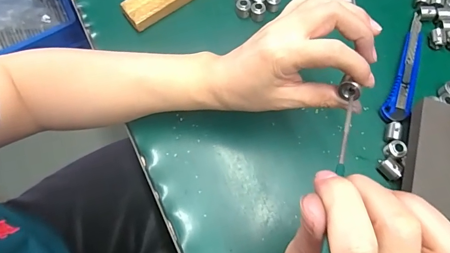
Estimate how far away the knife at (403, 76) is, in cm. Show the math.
Edges: (419, 14), (382, 120)
Actual size across the line of sight: about 11.6 cm
Size in pixels = sqrt((419 - 382)^2 + (120 - 14)^2) = 112 px
Focal length: about 350 px
Depth = focal length * actual size / size in pixels = 350 * 11.6 / 112 = 36.2 cm
